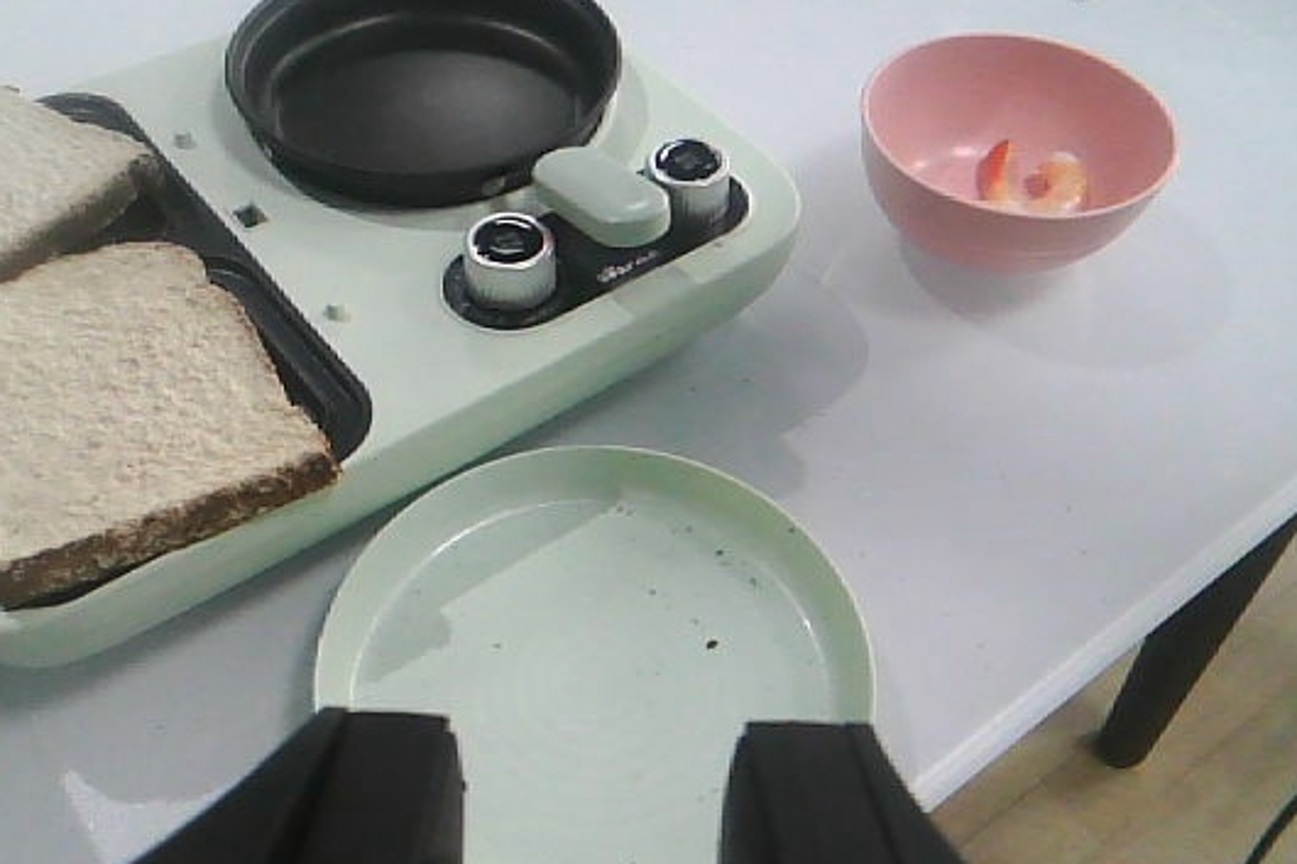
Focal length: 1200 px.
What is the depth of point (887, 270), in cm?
55.1
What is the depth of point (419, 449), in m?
0.415
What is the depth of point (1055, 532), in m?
0.458
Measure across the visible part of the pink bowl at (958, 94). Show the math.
Actual span ≈ 13.3 cm
Opposite edges: (865, 152), (1175, 152)
Apparent span = 1175 − 865 = 310 px
